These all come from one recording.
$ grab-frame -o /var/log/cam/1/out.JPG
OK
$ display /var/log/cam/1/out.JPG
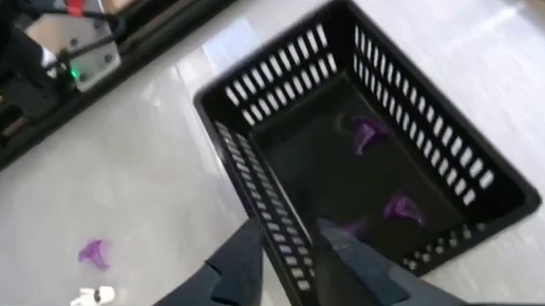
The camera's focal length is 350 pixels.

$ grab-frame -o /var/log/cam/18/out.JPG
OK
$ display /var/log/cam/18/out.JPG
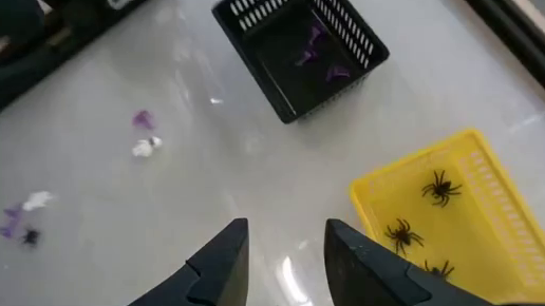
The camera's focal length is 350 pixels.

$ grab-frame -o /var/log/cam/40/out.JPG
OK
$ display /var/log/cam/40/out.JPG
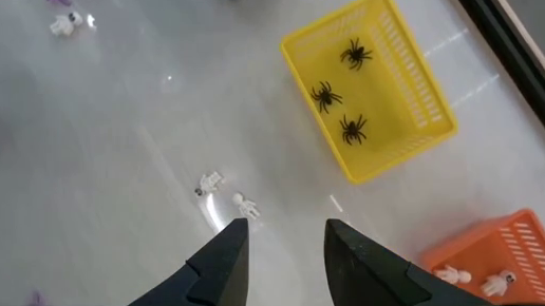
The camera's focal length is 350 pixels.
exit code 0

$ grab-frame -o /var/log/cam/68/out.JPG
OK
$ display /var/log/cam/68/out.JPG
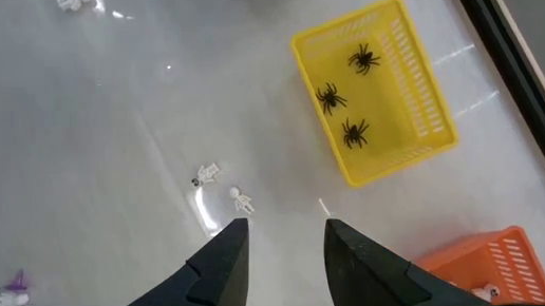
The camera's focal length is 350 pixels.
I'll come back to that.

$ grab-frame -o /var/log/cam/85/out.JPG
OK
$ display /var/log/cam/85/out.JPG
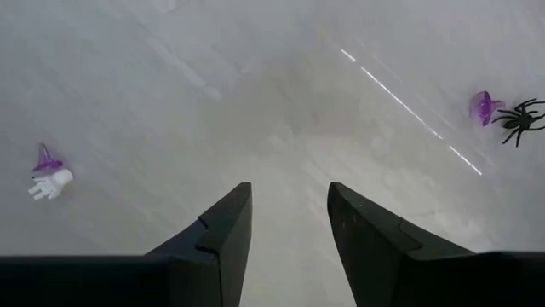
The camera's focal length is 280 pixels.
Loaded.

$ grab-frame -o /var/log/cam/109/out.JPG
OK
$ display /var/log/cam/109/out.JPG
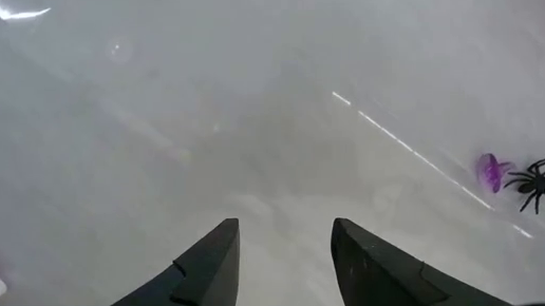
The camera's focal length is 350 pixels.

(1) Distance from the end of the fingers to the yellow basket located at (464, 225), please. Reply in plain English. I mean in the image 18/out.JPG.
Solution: Around 266 millimeters, I'd say.
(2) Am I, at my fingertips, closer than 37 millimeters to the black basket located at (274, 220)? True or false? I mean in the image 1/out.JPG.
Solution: false
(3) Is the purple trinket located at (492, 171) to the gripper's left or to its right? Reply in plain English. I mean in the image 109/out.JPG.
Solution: Right, no doubt.
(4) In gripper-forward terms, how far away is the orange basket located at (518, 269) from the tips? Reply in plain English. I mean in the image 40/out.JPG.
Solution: The orange basket located at (518, 269) is 211 millimeters ahead.
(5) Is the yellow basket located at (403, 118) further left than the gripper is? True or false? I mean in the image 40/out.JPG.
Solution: false
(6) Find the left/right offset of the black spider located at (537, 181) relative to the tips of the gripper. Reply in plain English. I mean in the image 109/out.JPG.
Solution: Maybe 156 millimeters right.
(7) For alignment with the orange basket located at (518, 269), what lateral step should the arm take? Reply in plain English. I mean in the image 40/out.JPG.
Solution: 260 millimeters right or so.
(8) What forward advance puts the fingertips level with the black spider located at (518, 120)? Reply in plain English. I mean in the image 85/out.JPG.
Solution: Estimated 95 millimeters.
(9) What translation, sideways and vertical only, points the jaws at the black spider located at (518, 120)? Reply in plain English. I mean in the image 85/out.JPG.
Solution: Adjust 165 millimeters right and 8 millimeters up.
